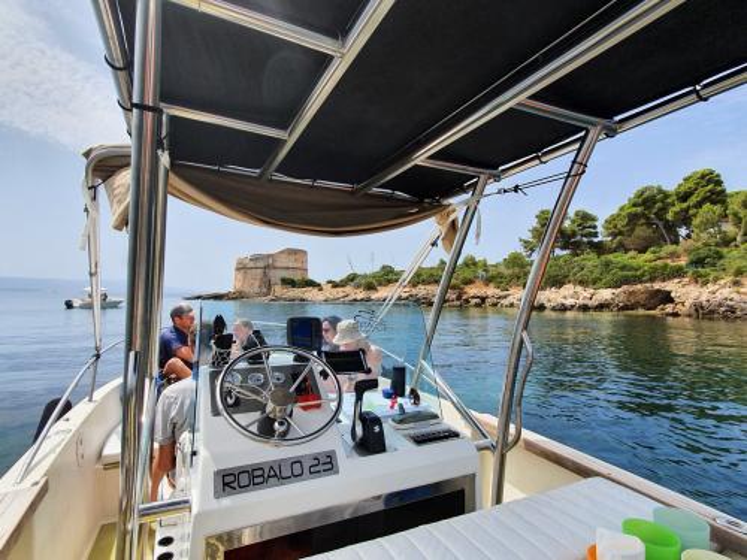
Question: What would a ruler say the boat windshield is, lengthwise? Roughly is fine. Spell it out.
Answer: One hundred five centimetres.

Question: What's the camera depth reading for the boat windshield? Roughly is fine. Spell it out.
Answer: Two hundred twenty-four centimetres.

